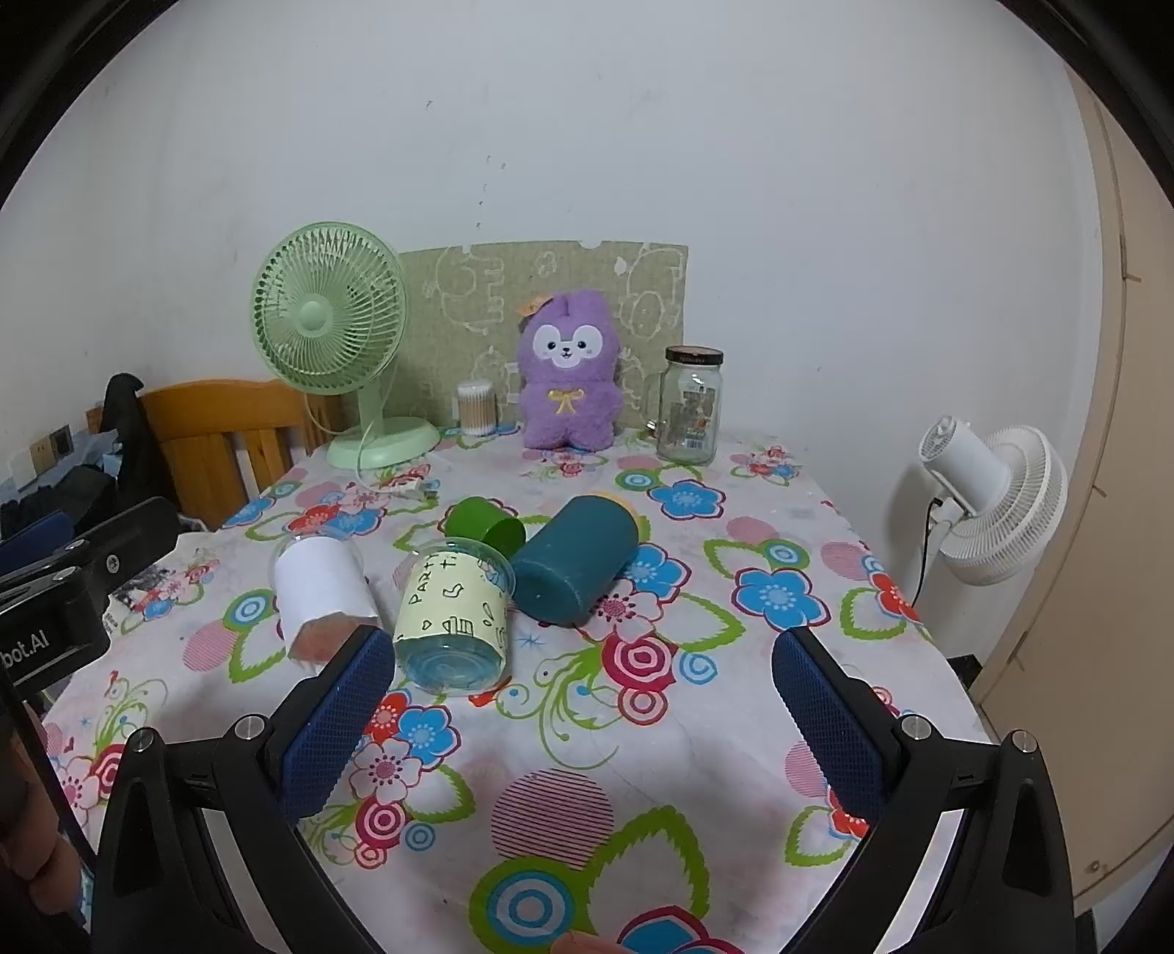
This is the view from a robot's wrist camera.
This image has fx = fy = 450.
Question: Rotating the picture 90 degrees counterclockwise, which would sit farther right, the small green cup at (489, 523) or the green desk fan?
Answer: the small green cup

Question: On a slide of this picture viewed from its reverse side, which way from the green desk fan is the dark teal cup at (577, 558), left or right?
Answer: left

Question: If the wrist turned the camera away from the green desk fan, would it be turning right or left?
Answer: right

